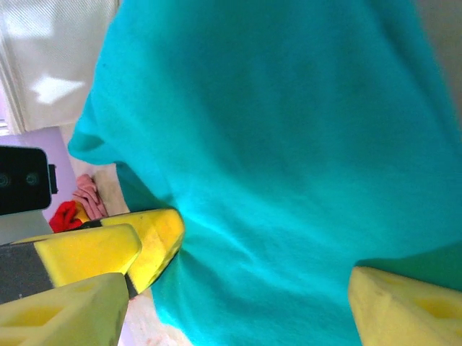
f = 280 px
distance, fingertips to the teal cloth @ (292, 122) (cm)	5.6
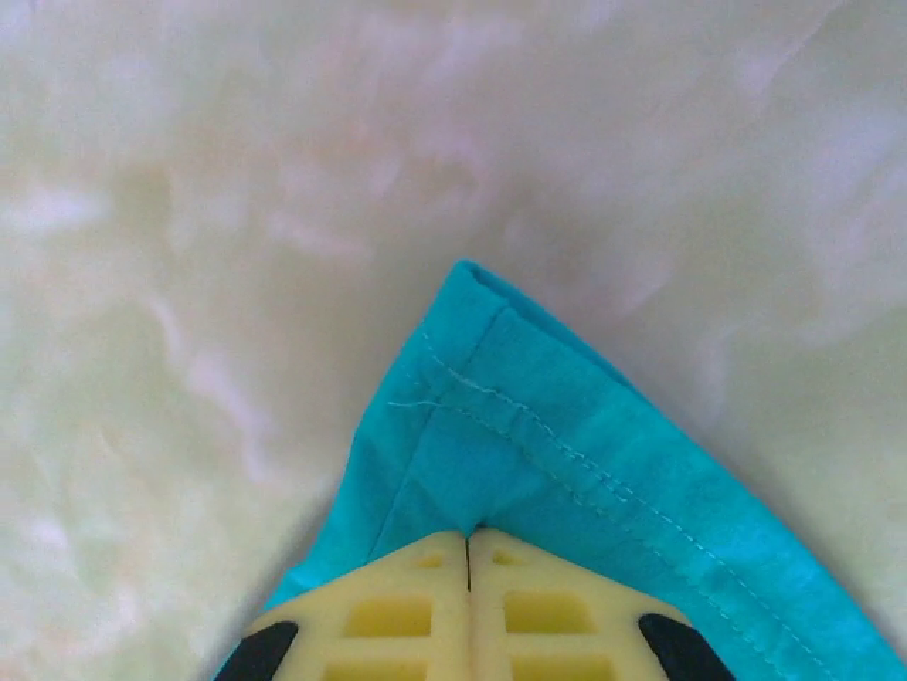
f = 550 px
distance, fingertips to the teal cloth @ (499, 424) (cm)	2.3
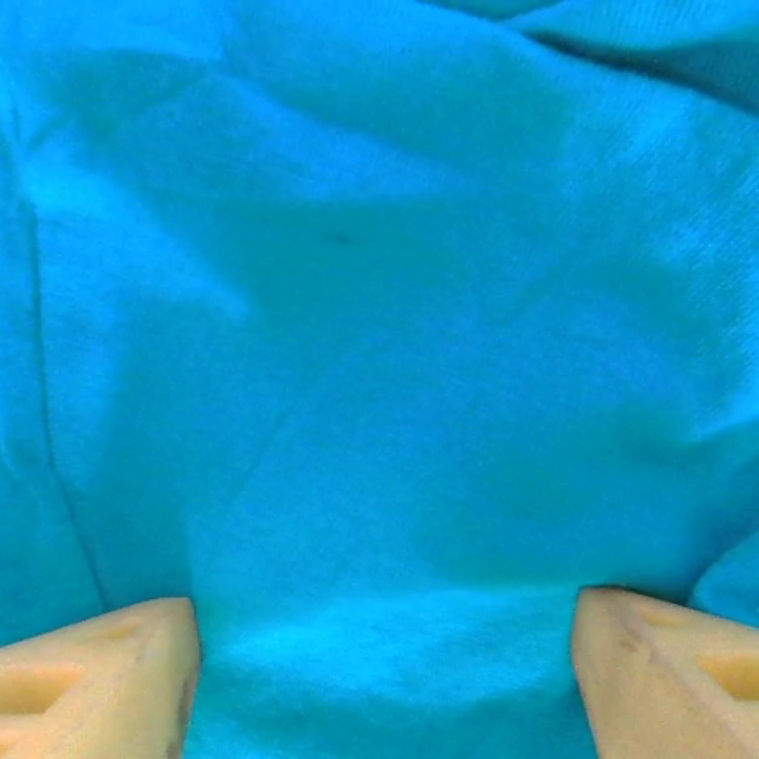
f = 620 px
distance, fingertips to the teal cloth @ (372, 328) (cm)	4.5
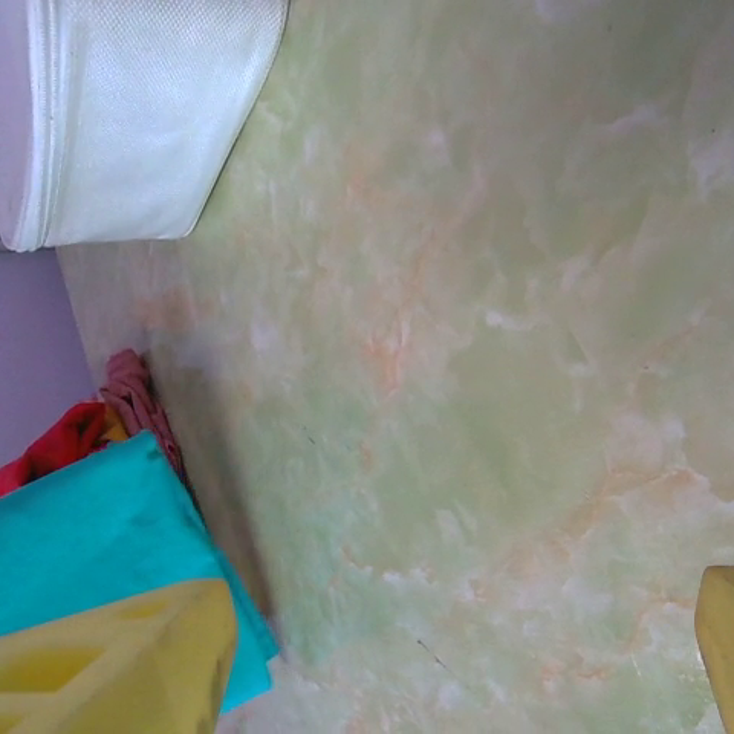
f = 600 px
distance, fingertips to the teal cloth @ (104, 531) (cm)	31.5
